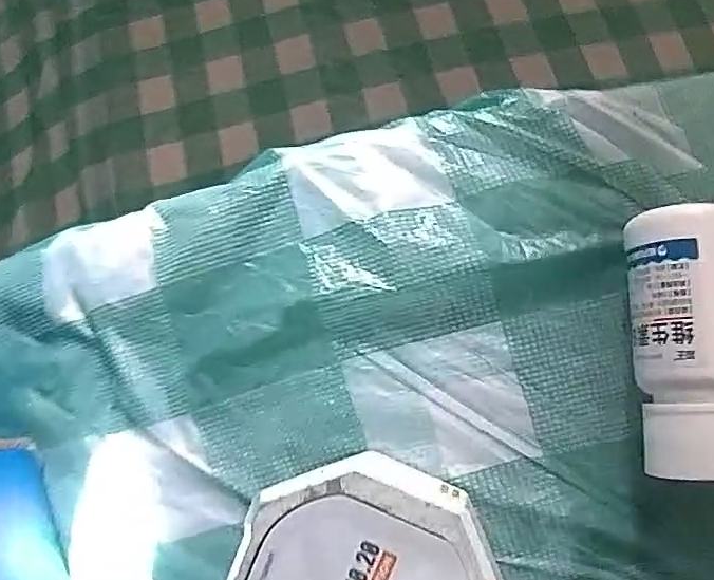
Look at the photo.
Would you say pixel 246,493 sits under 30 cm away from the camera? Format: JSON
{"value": true}
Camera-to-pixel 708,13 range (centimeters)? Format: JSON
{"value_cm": 46.6}
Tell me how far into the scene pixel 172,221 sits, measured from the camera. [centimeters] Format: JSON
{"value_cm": 14.7}
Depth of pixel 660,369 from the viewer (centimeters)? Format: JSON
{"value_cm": 10.7}
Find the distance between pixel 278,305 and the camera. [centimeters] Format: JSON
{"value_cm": 13.9}
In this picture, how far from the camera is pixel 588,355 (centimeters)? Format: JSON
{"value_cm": 12.9}
